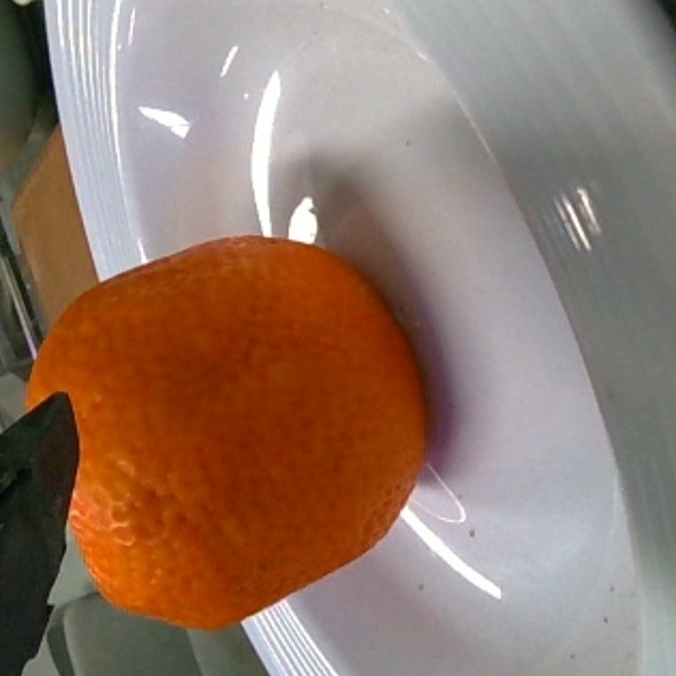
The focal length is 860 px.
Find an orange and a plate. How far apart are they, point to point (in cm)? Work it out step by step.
Orange: pixel (238, 375), depth ≈ 14.1 cm
Plate: pixel (347, 22), depth ≈ 14.0 cm
Difference across the image ≈ 6.1 cm
Depth difference = 14.1 − 14.0 = 0.1 cm
Distance = √(difference across the image² + depth difference²) = √(6.1² + 0.1²) = 6.1 cm
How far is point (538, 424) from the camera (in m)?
0.134
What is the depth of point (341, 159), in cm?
16.3
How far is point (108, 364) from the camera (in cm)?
14.1
